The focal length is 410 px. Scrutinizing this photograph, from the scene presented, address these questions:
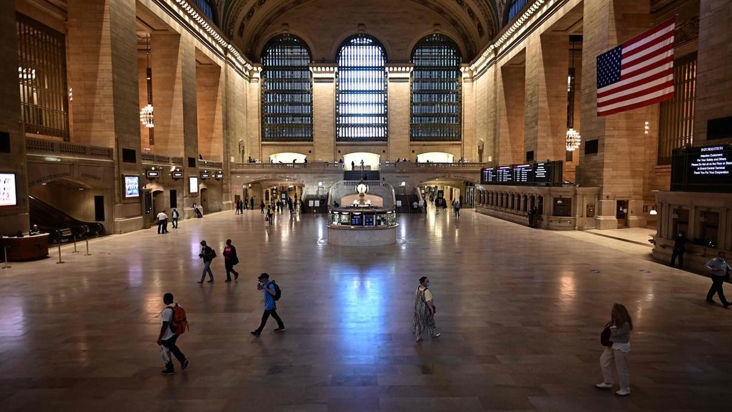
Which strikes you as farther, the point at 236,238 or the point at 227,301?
the point at 236,238

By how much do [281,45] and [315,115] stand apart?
9.24 meters

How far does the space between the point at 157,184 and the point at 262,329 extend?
22.1 metres

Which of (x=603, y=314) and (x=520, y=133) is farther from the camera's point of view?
(x=520, y=133)

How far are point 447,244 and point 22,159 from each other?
55.4 ft

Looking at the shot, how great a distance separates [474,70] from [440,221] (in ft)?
88.3

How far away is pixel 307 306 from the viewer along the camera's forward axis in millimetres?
9109

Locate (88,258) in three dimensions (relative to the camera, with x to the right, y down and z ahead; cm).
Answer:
(-991, 187, 1473)

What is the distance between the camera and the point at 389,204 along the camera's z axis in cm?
3369

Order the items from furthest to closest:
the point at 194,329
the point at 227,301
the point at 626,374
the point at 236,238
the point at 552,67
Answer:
1. the point at 552,67
2. the point at 236,238
3. the point at 227,301
4. the point at 194,329
5. the point at 626,374

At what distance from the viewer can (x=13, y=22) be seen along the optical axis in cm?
1566

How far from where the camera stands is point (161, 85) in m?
29.0

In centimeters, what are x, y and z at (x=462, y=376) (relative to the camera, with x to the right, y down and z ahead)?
(137, 242, 588)

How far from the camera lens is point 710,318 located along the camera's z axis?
8.33 metres

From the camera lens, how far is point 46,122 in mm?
22609

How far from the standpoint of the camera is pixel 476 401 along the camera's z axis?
522 cm

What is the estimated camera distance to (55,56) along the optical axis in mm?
23359

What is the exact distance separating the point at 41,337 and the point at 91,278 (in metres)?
4.82

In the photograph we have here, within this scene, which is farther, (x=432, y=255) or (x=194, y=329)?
(x=432, y=255)

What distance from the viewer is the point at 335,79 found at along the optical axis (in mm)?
48969

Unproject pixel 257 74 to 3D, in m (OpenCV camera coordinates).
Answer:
(-12.60, -15.34, 48.06)

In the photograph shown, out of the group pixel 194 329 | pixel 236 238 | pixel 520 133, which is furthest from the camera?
pixel 520 133

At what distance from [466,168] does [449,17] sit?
18.8 metres
